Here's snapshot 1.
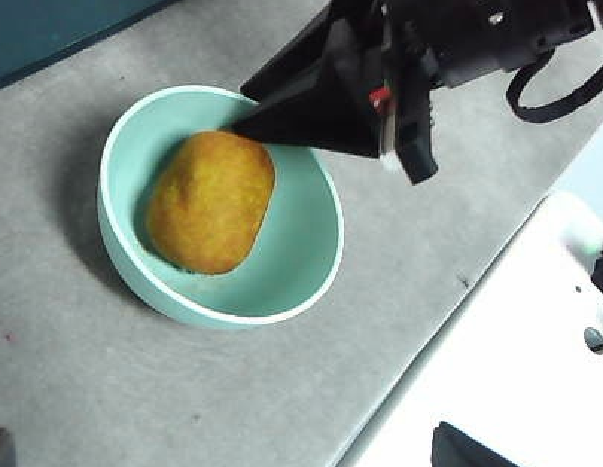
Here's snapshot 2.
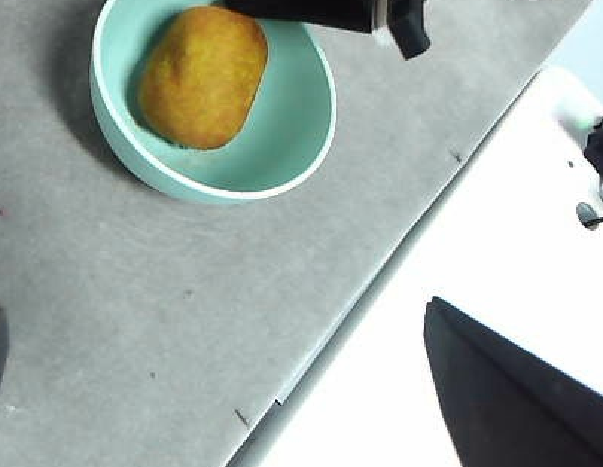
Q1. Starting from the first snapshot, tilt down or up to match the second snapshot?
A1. down

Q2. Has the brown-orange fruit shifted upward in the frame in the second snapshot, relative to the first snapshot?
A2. yes

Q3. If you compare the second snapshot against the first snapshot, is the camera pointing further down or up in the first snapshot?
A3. up

